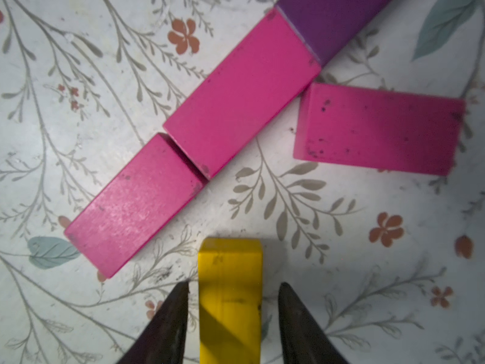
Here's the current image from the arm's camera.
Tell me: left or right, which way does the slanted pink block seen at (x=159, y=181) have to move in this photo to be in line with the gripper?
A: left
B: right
B
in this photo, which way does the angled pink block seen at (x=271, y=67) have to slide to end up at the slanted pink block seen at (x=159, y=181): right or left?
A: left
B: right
A
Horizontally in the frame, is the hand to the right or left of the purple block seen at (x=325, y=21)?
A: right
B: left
B
